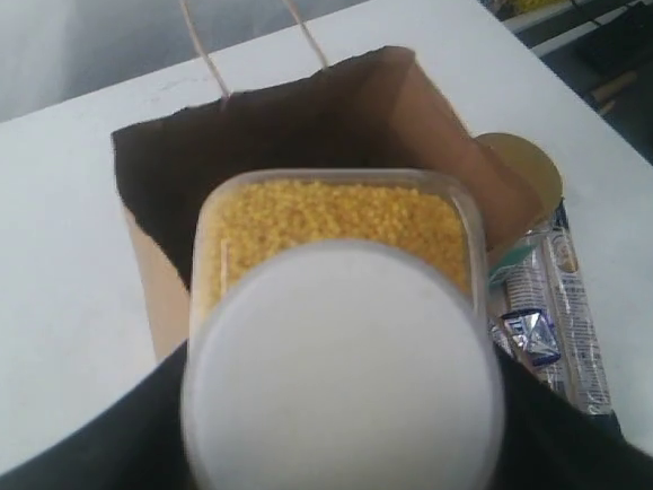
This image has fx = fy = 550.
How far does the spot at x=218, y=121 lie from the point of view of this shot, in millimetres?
343
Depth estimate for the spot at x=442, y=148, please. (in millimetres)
398
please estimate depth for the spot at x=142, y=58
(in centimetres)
70.6
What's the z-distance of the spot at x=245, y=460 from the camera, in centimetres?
7.2
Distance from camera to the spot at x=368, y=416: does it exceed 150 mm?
no
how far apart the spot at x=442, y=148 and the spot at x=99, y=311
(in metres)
0.352
